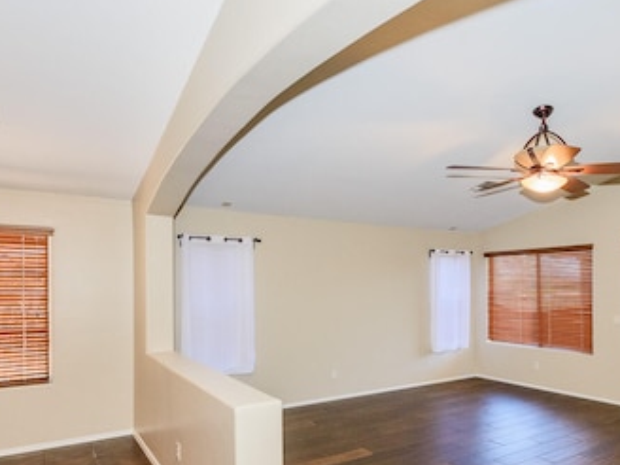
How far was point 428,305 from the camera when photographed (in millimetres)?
6814

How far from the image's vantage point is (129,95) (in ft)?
9.83

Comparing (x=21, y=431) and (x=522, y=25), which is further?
(x=21, y=431)

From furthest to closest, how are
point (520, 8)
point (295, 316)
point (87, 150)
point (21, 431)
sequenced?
point (295, 316), point (21, 431), point (87, 150), point (520, 8)

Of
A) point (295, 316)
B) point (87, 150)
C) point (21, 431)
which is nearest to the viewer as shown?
point (87, 150)

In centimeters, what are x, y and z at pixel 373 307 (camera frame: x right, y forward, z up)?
(95, 648, -109)

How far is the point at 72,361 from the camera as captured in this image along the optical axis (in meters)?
4.89

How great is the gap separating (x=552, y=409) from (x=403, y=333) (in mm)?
2346

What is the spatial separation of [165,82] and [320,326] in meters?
3.97

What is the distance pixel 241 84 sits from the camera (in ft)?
6.22

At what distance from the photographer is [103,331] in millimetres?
5037

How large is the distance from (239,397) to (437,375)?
5.05 m

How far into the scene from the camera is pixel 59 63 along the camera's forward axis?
269 cm

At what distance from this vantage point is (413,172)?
4.90m

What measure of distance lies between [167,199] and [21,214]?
5.61 feet

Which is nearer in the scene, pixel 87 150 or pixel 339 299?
pixel 87 150

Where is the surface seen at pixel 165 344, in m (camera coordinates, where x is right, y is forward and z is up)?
(-1.27, 4.57, -1.08)

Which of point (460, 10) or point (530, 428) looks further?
point (530, 428)

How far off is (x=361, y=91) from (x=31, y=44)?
181 cm

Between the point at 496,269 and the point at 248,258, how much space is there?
3921 millimetres

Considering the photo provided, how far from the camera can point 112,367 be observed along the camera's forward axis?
501cm

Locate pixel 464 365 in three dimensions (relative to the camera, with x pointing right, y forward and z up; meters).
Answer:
(2.53, 7.03, -2.18)

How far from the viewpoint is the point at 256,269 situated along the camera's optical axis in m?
5.89
